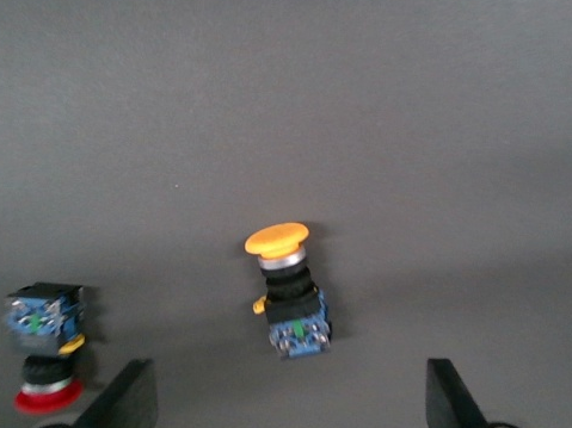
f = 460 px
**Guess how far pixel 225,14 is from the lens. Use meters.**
Around 0.273 m.

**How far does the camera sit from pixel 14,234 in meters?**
I'd say 0.315 m.

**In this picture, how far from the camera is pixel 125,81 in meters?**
It's 0.287 m away.

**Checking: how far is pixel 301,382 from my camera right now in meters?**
It's roughly 0.318 m from the lens.

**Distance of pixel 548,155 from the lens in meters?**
Pixel 548,155 sits about 0.270 m away.

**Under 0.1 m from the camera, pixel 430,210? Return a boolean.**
false

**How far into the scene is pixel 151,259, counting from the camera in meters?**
About 0.310 m.

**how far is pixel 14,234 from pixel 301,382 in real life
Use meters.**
~0.216 m

